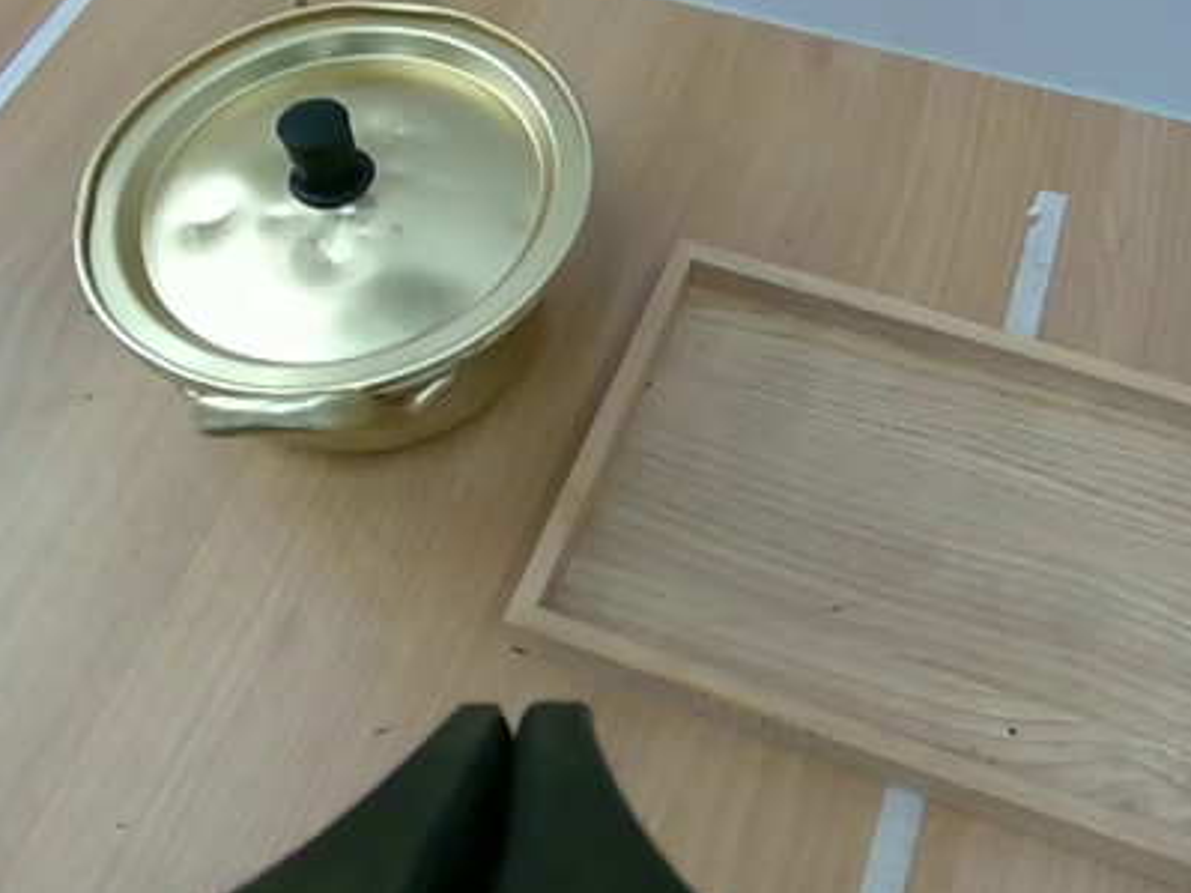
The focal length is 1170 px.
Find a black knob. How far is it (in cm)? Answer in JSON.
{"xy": [332, 174], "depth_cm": 36.6}
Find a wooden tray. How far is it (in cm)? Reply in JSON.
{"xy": [1082, 595], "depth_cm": 37.5}
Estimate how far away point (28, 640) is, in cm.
38.3
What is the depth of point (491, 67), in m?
0.41
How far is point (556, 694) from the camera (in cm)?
37.1
